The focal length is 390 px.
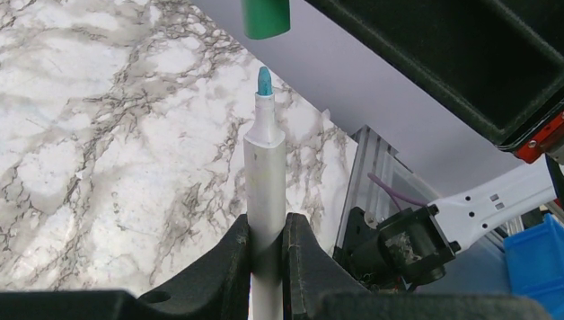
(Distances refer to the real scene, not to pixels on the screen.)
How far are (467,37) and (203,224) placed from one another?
0.380 metres

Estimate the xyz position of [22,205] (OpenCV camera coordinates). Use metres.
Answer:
(-0.225, 0.039, 0.337)

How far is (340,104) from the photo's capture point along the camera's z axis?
74.6 centimetres

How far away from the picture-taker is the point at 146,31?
54.4 centimetres

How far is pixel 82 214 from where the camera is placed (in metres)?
0.363

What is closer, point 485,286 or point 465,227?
point 465,227

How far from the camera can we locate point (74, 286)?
1.075 ft

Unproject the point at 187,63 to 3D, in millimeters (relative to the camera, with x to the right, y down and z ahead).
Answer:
(-134, -137, 561)

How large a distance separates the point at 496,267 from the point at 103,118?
79.4cm

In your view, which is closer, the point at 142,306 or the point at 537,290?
the point at 142,306

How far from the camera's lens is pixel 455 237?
0.429m

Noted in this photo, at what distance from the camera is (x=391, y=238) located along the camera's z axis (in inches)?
18.10

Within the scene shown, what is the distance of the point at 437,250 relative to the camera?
433mm

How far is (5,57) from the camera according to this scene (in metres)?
0.401

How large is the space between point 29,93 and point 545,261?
0.893 m

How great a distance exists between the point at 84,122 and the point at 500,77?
0.412 meters

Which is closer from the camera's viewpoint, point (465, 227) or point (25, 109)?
point (25, 109)

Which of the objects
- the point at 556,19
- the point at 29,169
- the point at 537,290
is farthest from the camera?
the point at 537,290

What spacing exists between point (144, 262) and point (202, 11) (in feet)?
1.531

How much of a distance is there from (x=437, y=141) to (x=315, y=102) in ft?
0.807

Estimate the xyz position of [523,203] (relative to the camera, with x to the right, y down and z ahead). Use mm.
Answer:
(260, 47, 410)

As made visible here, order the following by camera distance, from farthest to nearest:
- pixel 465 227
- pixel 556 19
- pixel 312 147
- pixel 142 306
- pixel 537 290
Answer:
pixel 537 290, pixel 312 147, pixel 465 227, pixel 556 19, pixel 142 306

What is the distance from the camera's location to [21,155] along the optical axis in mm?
359
